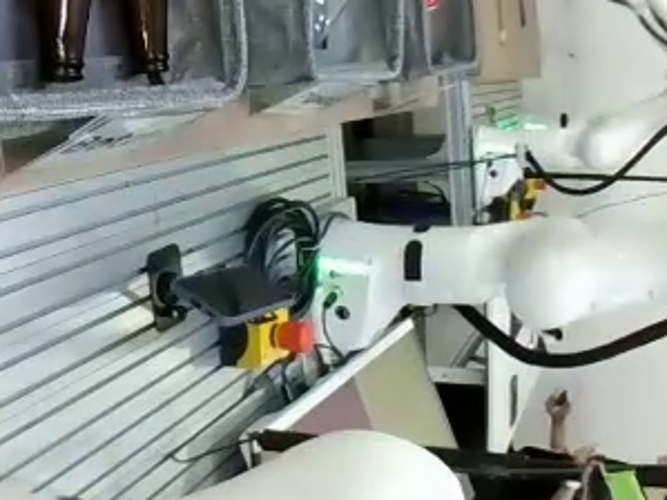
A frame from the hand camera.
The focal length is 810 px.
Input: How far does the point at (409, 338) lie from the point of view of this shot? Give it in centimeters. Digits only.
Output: 140.3
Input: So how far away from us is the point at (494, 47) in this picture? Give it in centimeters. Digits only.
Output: 216.6
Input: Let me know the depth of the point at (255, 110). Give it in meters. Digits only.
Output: 0.717
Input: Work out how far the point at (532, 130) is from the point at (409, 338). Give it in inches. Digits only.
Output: 41.5
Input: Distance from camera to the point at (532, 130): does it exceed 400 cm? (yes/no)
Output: no
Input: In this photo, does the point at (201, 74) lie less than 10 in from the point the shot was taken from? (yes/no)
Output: no
